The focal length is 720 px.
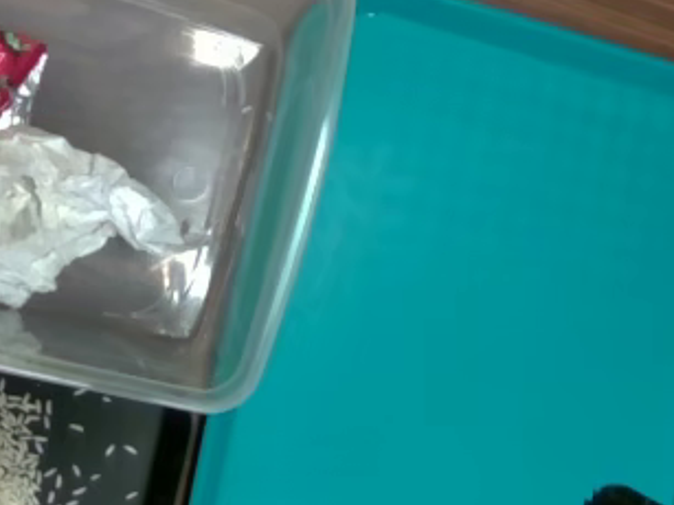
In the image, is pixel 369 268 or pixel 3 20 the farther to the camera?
pixel 369 268

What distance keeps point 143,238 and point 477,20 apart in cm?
21.5

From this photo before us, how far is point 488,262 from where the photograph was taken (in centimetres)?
41.3

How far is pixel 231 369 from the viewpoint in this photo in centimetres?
27.9

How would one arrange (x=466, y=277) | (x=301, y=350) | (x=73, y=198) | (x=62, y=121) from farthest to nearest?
(x=466, y=277), (x=301, y=350), (x=62, y=121), (x=73, y=198)

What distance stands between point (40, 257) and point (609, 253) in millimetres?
316

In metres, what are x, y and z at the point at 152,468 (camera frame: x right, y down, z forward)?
(-0.096, 0.112, 0.359)

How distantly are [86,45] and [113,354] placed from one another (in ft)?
0.51

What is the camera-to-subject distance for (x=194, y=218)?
0.36 meters

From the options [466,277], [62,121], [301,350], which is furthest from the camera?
[466,277]

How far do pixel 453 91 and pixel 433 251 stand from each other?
3.50 inches

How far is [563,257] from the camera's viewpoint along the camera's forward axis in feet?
1.40

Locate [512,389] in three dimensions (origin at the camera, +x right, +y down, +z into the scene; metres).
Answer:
(0.097, 0.078, 0.418)

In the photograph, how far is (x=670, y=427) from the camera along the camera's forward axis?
17.66 inches

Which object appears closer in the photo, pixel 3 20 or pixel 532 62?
pixel 3 20

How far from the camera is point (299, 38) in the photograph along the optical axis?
334mm

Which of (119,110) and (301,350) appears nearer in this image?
(119,110)

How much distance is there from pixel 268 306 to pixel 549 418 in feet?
0.73

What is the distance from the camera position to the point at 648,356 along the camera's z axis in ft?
1.45

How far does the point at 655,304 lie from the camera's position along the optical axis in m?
0.44

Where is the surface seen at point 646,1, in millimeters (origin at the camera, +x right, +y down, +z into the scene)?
(178, -147, 442)

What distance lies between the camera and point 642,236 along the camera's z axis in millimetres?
440

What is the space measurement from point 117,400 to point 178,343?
0.140ft
